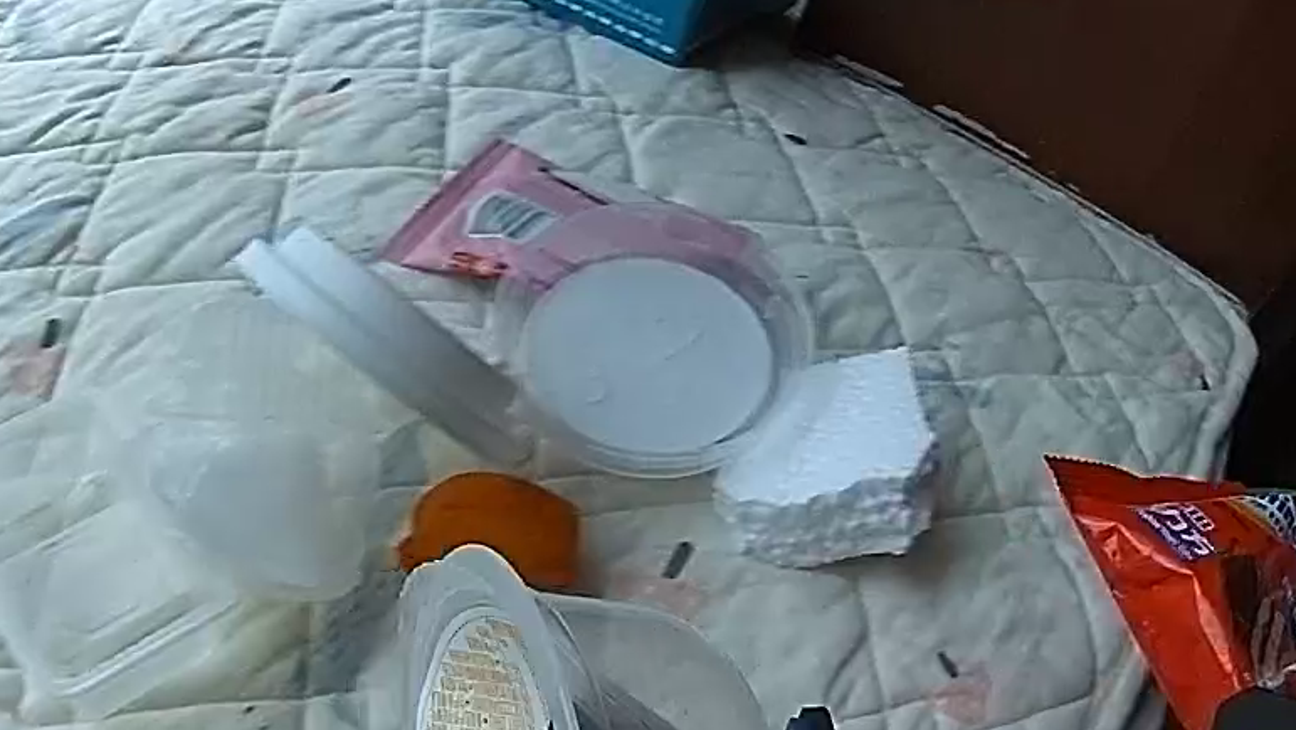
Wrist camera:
If the camera image is displayed rotated a half-turn, which side, left or right, would the wrapper be on relative to the white foam chunk?
Left
To stop the white foam chunk from being pushed sideways into the pink packet at (515, 209), which side of the white foam chunk should a stopper go on, left or right, as the camera sees it?
Left
Suppose two copies of the wrapper slid sideways at the same speed in opposite directions. Which way, right or left, is the one that exits the photo last going?
Left
First claim: the wrapper is closer to the camera than the pink packet at (515, 209). Second claim: the pink packet at (515, 209) is closer to the camera than the wrapper. Which should be accepted, the first claim or the second claim?
The first claim
